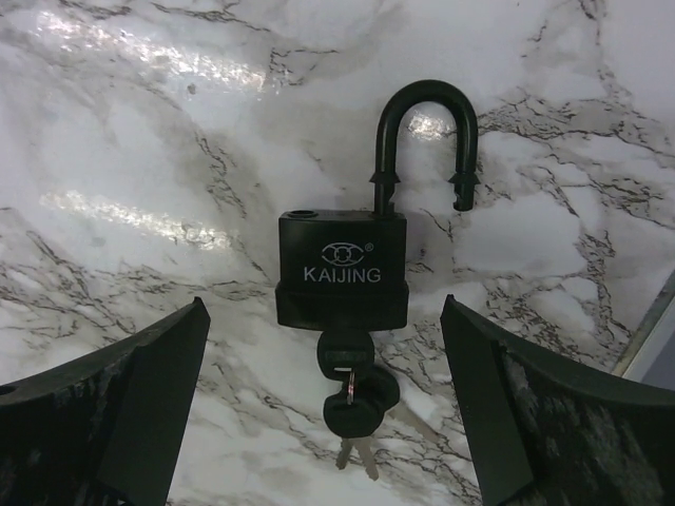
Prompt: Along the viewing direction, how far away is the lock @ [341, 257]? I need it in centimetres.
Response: Roughly 16.7cm.

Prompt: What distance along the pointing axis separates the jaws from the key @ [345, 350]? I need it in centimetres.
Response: Approx. 0.8cm.

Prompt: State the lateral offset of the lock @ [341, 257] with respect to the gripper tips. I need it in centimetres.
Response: For the lock @ [341, 257]: 0.7cm right.

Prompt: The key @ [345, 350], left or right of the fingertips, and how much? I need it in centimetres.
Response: My estimate is 0.8cm right.

